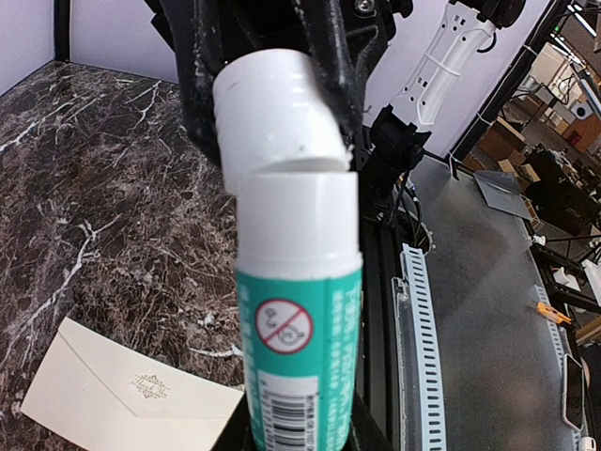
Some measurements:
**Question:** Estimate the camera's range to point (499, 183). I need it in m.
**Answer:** 0.762 m

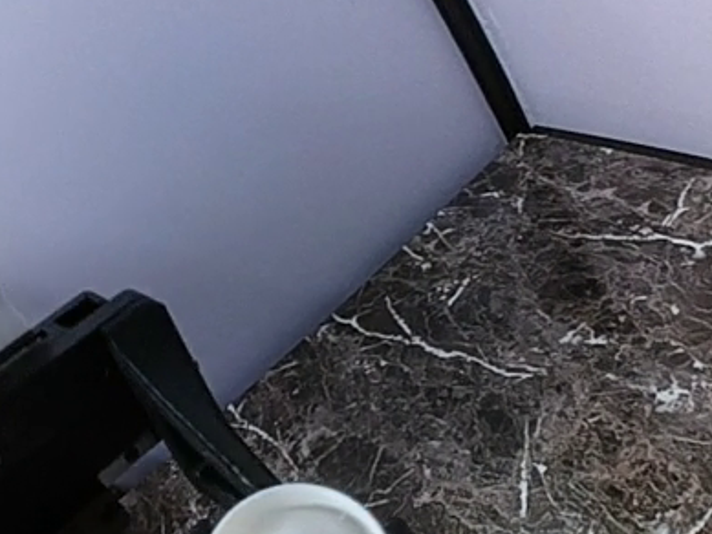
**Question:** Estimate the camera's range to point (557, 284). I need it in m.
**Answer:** 0.581 m

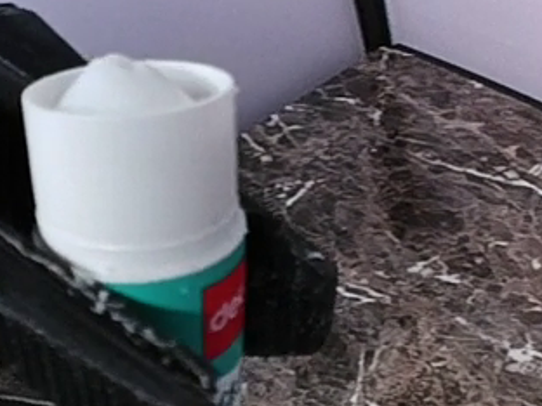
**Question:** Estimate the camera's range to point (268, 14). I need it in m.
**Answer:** 0.677 m

